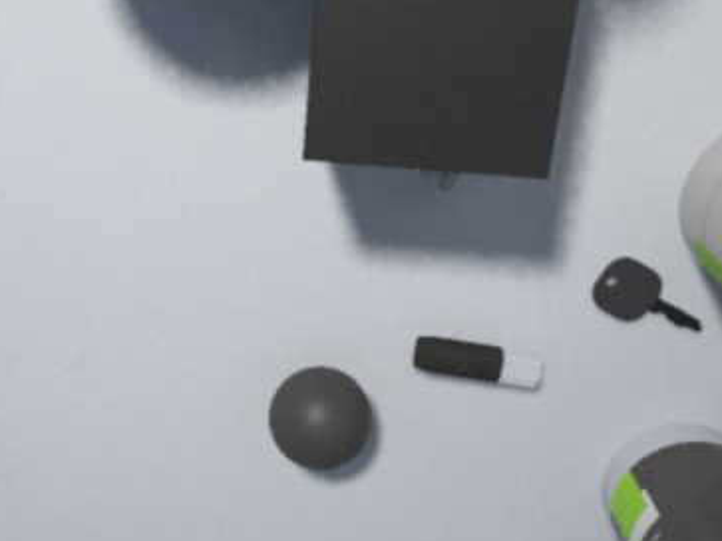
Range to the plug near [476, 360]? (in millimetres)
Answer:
Around 381mm.
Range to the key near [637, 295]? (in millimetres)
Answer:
Around 385mm.
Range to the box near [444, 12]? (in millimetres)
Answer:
Around 260mm.
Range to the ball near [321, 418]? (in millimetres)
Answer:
Around 360mm.
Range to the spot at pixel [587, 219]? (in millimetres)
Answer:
Around 378mm.
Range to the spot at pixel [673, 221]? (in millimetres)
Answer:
Around 379mm.
